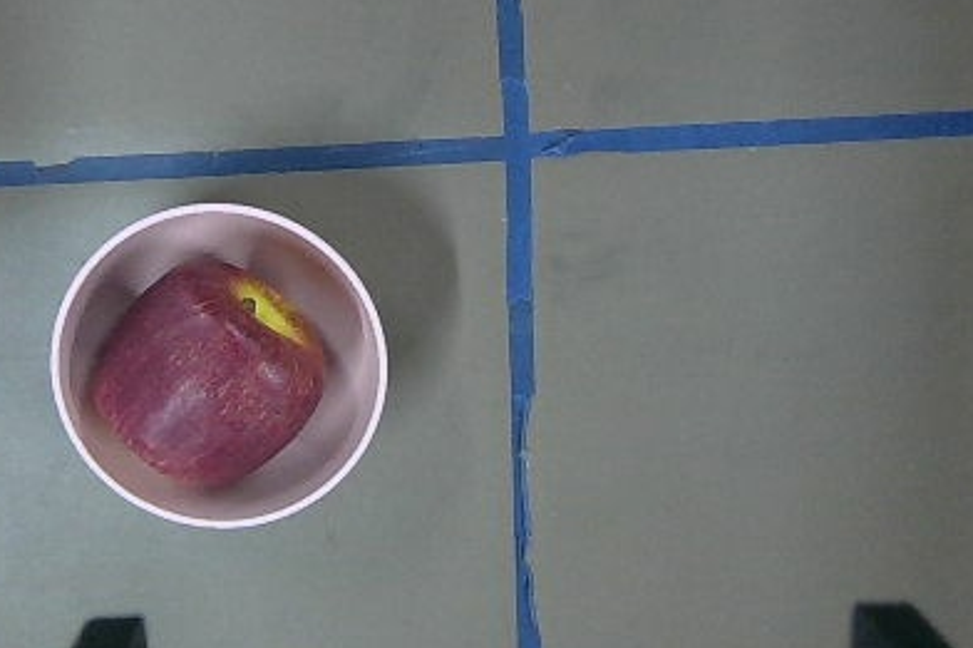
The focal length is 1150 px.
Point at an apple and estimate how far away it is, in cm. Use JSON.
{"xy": [212, 366], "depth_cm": 40.9}
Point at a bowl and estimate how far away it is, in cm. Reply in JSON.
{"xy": [261, 242], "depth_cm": 43.8}
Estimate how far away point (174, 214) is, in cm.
40.7
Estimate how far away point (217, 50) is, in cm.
44.1
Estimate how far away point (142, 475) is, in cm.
42.4
